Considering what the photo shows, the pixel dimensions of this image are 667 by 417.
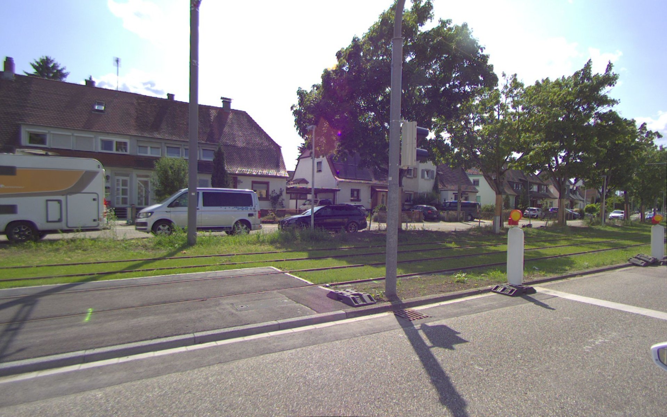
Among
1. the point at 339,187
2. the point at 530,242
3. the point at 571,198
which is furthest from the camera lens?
the point at 571,198

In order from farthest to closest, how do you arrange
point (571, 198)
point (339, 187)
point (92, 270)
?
1. point (571, 198)
2. point (339, 187)
3. point (92, 270)

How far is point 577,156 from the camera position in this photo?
2869 centimetres

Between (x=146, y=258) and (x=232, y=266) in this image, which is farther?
(x=146, y=258)

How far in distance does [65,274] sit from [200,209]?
6736mm

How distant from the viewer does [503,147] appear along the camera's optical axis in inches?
908

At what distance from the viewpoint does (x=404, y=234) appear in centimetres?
1643

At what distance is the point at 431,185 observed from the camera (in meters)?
41.0

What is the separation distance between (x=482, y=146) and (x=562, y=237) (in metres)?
7.43

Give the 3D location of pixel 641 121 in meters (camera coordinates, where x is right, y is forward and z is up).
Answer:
(36.55, 40.89, 10.28)

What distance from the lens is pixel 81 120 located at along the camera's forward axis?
79.1ft

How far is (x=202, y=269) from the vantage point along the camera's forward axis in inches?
305

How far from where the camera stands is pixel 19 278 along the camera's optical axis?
6473 mm

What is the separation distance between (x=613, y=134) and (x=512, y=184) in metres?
27.5

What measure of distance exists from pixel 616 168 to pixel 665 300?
128 ft

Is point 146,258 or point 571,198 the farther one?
point 571,198

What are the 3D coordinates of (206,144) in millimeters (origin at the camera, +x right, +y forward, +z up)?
(-10257, 27136, 5043)

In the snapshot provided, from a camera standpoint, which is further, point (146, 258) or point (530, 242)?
point (530, 242)

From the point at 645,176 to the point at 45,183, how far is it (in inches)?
2540

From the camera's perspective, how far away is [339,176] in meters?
32.8

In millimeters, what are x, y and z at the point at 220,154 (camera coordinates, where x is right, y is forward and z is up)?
(-8088, 23896, 3764)

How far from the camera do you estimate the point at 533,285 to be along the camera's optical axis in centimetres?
697

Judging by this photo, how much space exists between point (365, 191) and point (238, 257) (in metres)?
26.3
